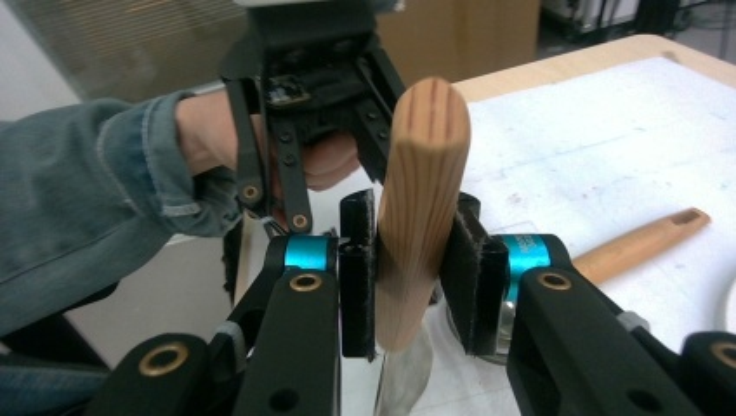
Prompt: What's the depth of the surface at (306, 89) in this frame? Tell me briefly.
Response: It's roughly 16.6 cm from the lens.

Prompt: which one closer to camera, the surface at (184, 267) or the surface at (509, 182)? Tell me briefly.
Response: the surface at (509, 182)

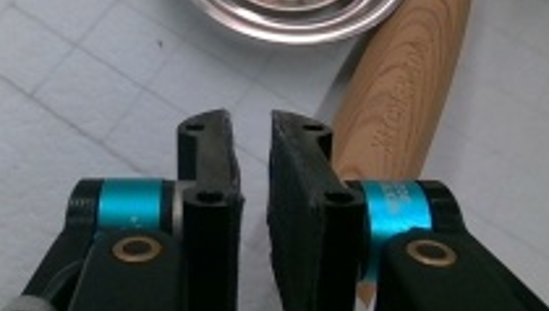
Prompt: What's the depth of the surface at (218, 30) in this frame? Tell me briefly.
Response: It's roughly 16.3 cm from the lens.

